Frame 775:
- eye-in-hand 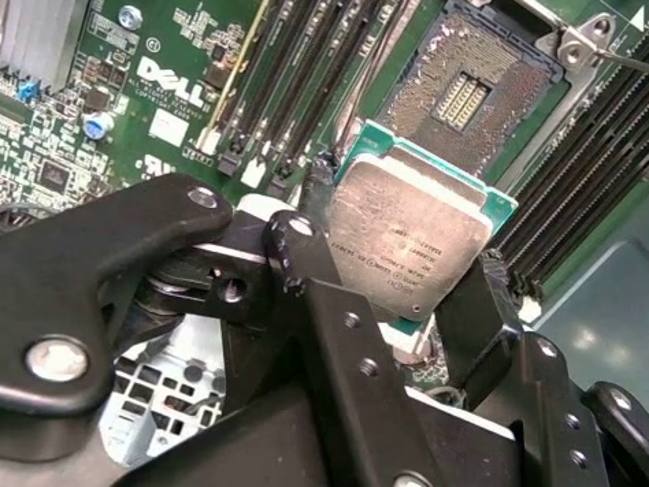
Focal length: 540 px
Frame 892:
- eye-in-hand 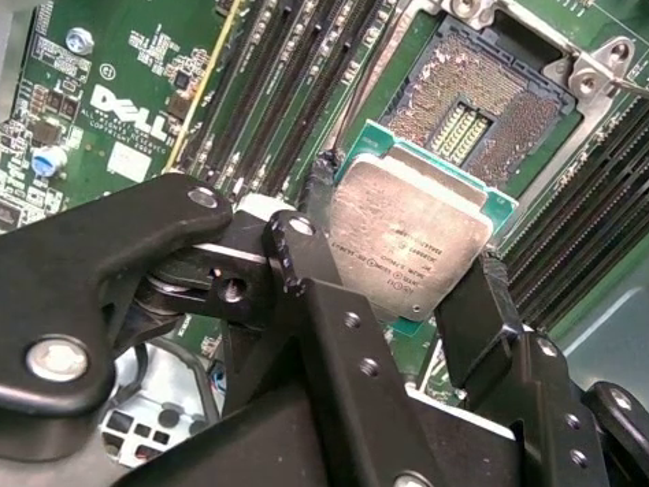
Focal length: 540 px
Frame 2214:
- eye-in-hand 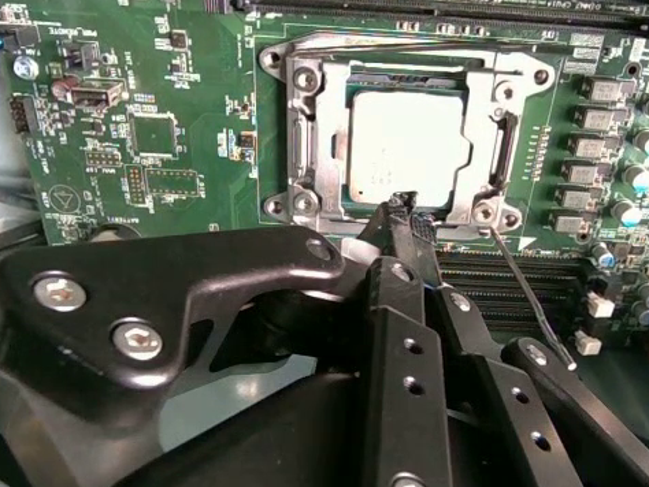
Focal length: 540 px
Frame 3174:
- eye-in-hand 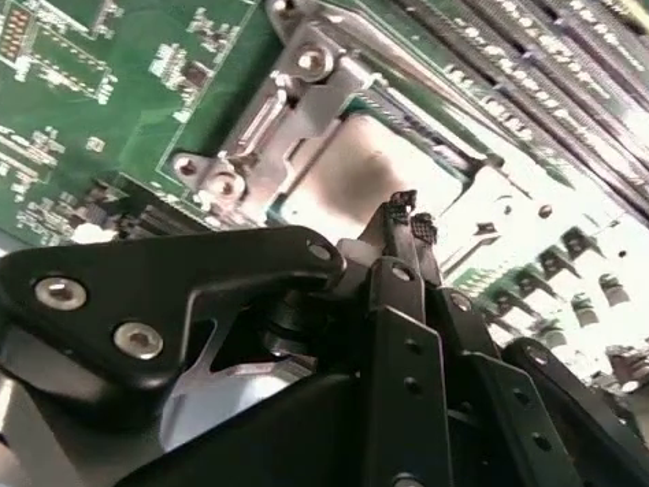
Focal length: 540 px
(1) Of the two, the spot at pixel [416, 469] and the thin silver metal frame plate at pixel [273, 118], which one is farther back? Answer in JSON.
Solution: {"value": "thin silver metal frame plate at pixel [273, 118]"}
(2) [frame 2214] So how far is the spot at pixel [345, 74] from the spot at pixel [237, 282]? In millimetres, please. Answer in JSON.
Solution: {"value_mm": 114}
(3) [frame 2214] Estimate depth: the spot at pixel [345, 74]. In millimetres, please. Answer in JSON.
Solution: {"value_mm": 187}
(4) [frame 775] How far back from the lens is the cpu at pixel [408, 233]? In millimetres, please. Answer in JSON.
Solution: {"value_mm": 137}
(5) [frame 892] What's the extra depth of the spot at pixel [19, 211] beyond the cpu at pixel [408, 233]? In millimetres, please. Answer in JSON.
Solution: {"value_mm": 76}
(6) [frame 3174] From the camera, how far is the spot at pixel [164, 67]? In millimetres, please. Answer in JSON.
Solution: {"value_mm": 151}
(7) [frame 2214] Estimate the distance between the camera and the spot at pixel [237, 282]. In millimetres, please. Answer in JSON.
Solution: {"value_mm": 96}
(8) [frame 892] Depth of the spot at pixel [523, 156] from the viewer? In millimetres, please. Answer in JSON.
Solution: {"value_mm": 183}
